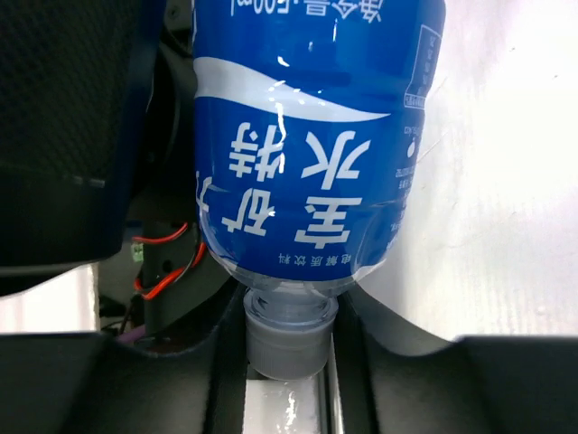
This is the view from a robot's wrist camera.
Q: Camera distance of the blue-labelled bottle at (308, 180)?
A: about 7.5 cm
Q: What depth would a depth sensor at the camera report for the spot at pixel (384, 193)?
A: about 8.2 cm
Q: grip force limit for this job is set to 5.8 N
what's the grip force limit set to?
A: 5.8 N
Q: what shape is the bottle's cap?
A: a short cylinder
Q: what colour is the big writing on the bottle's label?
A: the big writing is white.
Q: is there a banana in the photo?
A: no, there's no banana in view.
